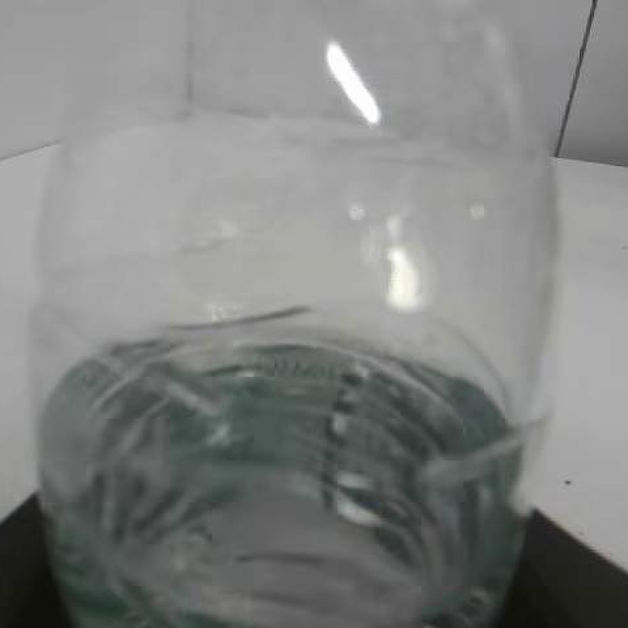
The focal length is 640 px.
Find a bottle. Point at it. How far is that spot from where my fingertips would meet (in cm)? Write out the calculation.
Where the fingertips would meet: at (268, 482), depth: about 12.0 cm
Bottle: at (293, 313), depth: about 31.6 cm
Ahead = object depth - fingertip depth = 31.6 - 12.0 = 19.6 cm
Right of the fingertips: about 1.7 cm
Down from the fingertips: about -2.5 cm
Total distance = sqrt(ahead^2 + right^2 + down^2) = sqrt(19.6^2 + 1.7^2 + (-2.5)^2) = 19.8 cm
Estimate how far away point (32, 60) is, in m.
0.515
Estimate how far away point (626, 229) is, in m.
0.437
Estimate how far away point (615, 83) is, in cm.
61.5
